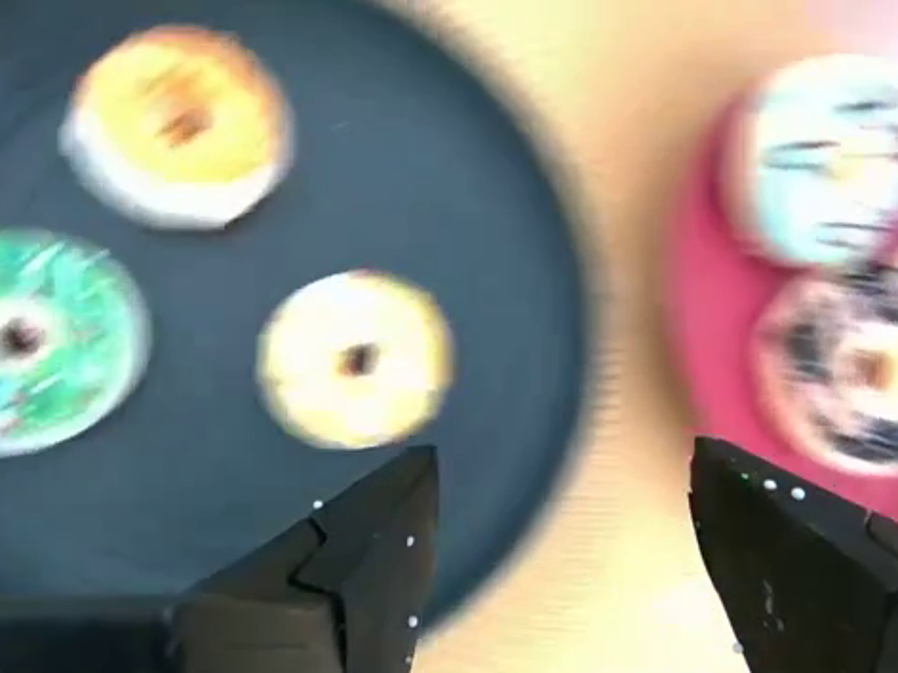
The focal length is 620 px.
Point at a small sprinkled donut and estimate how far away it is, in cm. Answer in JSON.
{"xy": [864, 360], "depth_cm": 23.7}
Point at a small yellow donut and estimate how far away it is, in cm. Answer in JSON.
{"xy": [356, 339], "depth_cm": 17.0}
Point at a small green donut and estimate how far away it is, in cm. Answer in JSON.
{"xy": [18, 312], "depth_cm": 13.6}
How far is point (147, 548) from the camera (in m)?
0.15
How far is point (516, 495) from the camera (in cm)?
19.0
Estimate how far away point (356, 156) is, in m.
0.19
